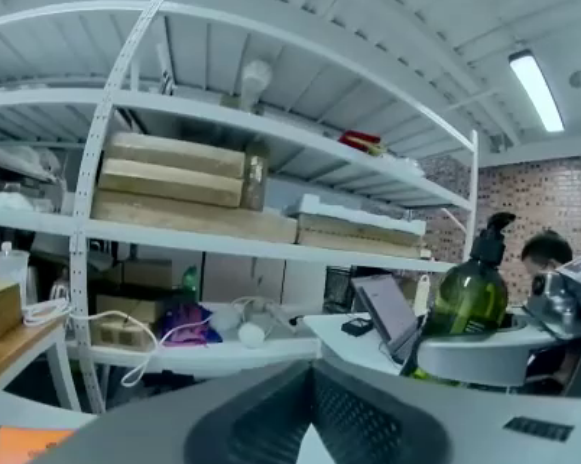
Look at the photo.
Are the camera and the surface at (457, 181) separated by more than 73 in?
Yep.
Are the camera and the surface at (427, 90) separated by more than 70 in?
Yep.
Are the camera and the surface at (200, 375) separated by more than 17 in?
Yep.
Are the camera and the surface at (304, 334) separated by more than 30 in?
Yep.
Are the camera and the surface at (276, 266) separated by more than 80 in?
Yep.
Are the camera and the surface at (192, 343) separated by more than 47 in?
Nope.
